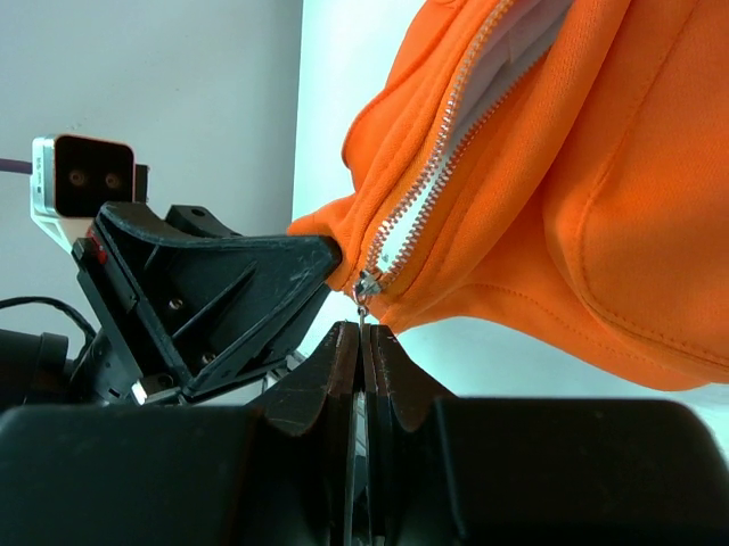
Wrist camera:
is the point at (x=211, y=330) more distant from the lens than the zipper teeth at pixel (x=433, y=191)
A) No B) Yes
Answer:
B)
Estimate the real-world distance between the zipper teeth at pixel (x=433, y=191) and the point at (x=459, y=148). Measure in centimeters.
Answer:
1.6 cm
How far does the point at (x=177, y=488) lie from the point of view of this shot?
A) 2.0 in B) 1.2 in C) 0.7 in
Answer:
B)
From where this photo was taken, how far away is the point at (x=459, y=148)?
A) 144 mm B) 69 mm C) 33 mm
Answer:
A)
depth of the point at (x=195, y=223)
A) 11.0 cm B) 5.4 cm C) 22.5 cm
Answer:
C)
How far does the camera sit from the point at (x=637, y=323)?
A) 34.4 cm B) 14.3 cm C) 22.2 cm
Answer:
B)
